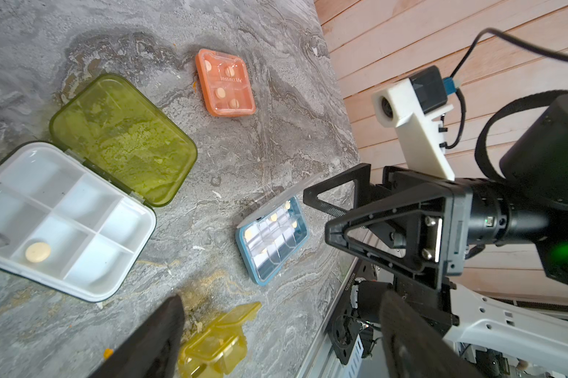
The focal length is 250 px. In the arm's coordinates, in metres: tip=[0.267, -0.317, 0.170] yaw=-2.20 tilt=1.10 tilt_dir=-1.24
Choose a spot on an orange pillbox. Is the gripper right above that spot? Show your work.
Orange pillbox: pixel (223, 73)
Where the gripper would land: (131, 282)
Error right in the picture ~ 0.046 m
Error up in the picture ~ 0.199 m
Picture right, in the arm's axes = (cos(yaw), sin(yaw)) = (cos(-2.20), sin(-2.20)) = (-0.589, -0.808)
Picture up, in the arm's axes = (-sin(yaw), cos(yaw)) = (0.808, -0.589)
Move = error right * picture right + error up * picture up = 0.046 * (-0.589, -0.808) + 0.199 * (0.808, -0.589) = (0.134, -0.154) m
Goal = tip + move = (0.267, -0.317) + (0.134, -0.154) = (0.401, -0.471) m
Length of the move = sqrt(0.134**2 + (-0.154)**2) = 0.204 m
Lined up (within 0.02 m)? 0.204 >= 0.02, so no
